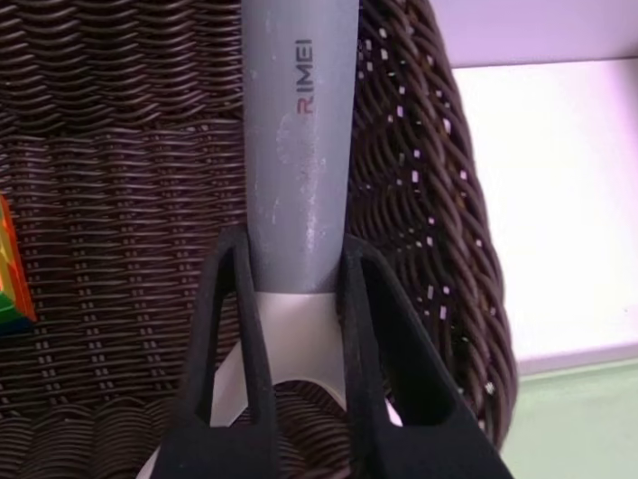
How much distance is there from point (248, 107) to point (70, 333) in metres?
0.16

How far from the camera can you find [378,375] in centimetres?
8.5

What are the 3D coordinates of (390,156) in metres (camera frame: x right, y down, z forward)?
(0.024, -0.028, 0.207)

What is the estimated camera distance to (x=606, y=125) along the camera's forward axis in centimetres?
35.1

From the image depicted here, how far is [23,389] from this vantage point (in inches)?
8.69

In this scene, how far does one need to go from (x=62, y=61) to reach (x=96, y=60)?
13 mm

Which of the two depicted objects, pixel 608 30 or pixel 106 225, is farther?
pixel 608 30

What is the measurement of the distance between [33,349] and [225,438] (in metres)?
0.19

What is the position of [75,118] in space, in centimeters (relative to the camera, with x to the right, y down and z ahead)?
(-11.0, -5.5, 25.4)

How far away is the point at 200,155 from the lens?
0.27 metres

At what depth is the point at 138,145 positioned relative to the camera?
0.26 meters

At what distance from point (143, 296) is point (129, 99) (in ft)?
0.29

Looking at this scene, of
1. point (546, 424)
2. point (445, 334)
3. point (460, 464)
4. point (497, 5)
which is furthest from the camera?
point (497, 5)

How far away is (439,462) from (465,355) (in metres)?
0.11

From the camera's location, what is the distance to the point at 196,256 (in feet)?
0.84

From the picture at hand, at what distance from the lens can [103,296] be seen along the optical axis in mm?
240

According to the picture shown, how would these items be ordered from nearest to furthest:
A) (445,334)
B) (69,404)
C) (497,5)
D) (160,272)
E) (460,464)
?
(460,464), (445,334), (69,404), (160,272), (497,5)

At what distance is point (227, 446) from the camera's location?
0.234ft

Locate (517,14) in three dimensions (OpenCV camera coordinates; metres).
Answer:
(0.097, -0.112, 0.309)

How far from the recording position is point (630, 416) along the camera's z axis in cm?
29.0

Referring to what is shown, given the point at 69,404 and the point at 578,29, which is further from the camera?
the point at 578,29

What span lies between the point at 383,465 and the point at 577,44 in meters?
0.33

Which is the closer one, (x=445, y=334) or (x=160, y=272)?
(x=445, y=334)
